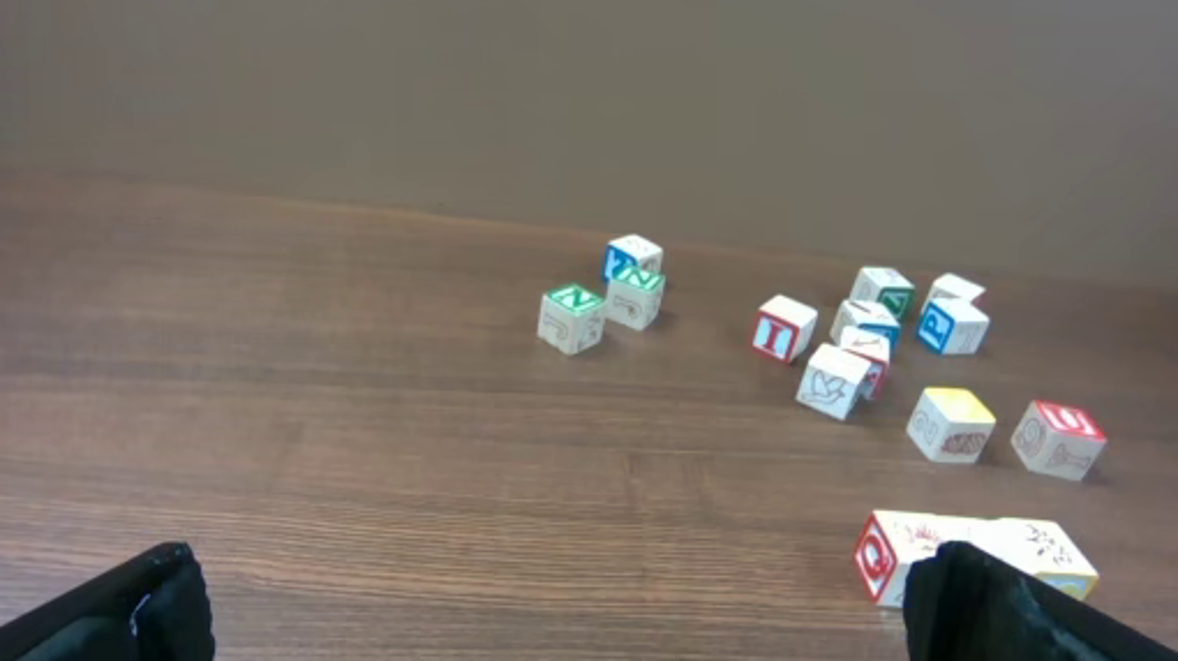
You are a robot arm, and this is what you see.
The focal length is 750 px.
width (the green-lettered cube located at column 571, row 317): 40 mm
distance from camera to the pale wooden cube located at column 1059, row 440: 409 mm
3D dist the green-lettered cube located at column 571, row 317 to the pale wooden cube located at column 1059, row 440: 279 mm
